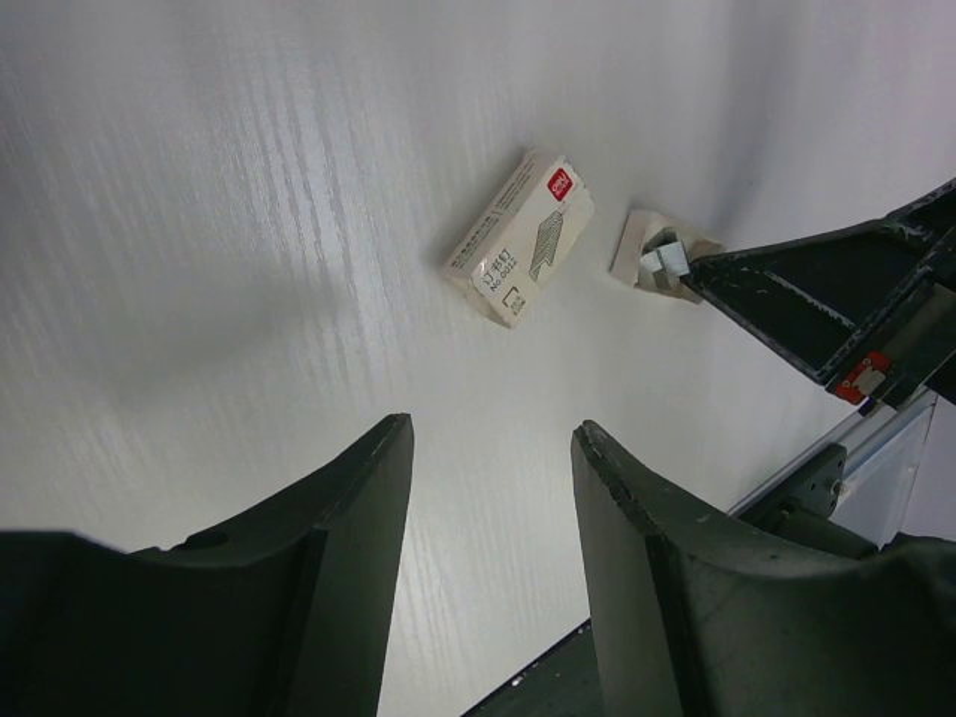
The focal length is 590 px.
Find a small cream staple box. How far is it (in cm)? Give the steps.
Pixel: (523, 238)
Opposite edges: (474, 303), (573, 170)
Span in the image = sqrt((573 - 474)**2 + (303 - 170)**2) = 166 px
Real span ~ 5.5 cm
Depth = focal length * real span / span in the image = 590 * 5.5 / 166 = 19.5 cm
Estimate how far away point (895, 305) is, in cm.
20.6
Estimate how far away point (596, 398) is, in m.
0.269
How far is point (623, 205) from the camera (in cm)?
23.8
